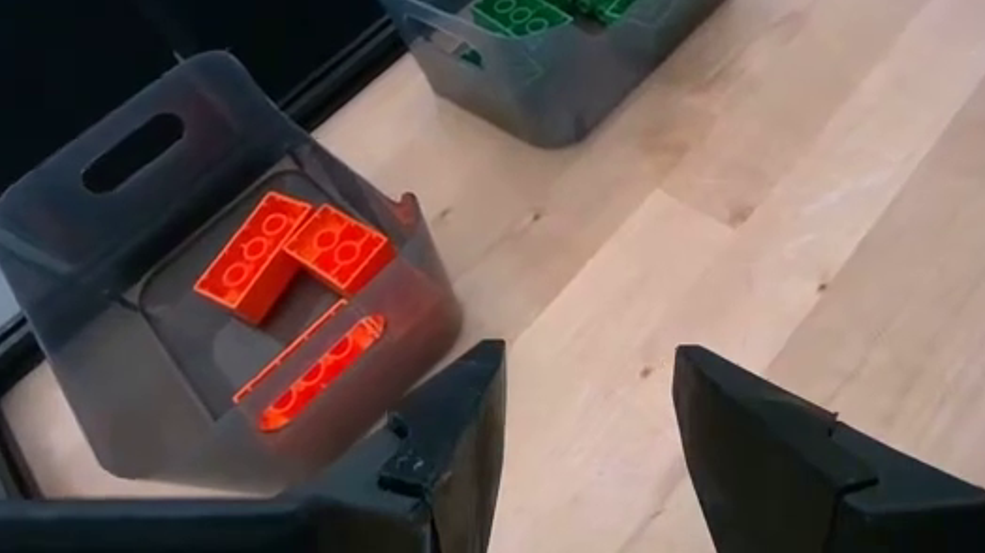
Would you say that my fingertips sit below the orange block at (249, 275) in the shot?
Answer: Yes.
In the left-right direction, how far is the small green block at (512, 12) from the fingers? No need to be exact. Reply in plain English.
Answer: Just about 22 mm left.
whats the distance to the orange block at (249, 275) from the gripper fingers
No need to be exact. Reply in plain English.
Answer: Close to 240 mm.
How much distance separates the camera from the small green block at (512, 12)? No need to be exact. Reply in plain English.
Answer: Maybe 354 mm.
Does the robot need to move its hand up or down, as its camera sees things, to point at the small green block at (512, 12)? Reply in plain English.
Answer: Needs to go up.
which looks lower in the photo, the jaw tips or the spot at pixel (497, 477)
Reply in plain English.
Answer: The spot at pixel (497, 477) is lower in the photo.
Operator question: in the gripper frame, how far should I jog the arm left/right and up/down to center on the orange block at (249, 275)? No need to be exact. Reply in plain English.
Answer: The gripper should go 149 mm left and 47 mm down.
